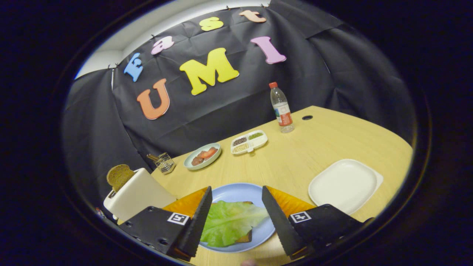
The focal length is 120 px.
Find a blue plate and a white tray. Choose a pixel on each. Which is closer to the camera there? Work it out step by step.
Blue plate: at (235, 192), depth ≈ 25.7 cm
White tray: at (257, 142), depth ≈ 48.1 cm
Comparison: 25.7 < 48.1
Closer to the camera: blue plate
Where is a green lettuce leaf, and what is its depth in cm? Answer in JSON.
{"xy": [234, 216], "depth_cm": 17.2}
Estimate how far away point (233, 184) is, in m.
0.269
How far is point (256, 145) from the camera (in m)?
0.460
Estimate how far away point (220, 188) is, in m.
0.271
